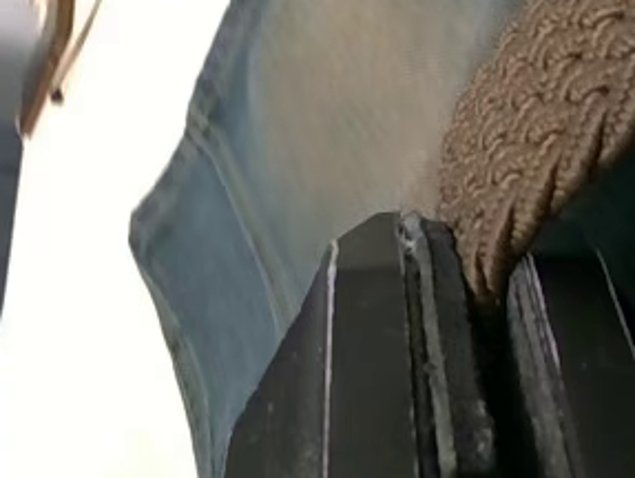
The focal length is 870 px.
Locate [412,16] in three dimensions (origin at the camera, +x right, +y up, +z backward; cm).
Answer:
(2.4, 5.6, -21.3)

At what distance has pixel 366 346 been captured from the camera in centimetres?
6.6

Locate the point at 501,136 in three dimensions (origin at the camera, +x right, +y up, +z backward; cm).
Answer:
(1.8, 1.0, -8.1)

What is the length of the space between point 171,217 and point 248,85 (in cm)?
7.9

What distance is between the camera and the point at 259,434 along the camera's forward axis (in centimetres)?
6.6

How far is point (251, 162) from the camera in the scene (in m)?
0.302

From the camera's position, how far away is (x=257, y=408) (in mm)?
68

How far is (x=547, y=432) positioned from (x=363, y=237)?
0.91 inches

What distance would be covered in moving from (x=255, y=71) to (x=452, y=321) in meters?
0.253

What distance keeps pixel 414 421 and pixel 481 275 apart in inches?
0.72

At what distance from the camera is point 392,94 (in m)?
0.217

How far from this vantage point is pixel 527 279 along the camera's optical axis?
71 millimetres

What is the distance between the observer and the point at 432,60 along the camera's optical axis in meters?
0.201

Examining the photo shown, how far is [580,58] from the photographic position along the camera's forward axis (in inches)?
3.03

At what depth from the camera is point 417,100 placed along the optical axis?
0.676 feet

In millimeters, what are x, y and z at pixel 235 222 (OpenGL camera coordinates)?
(-28, 6, -307)

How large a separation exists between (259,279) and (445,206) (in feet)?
0.650
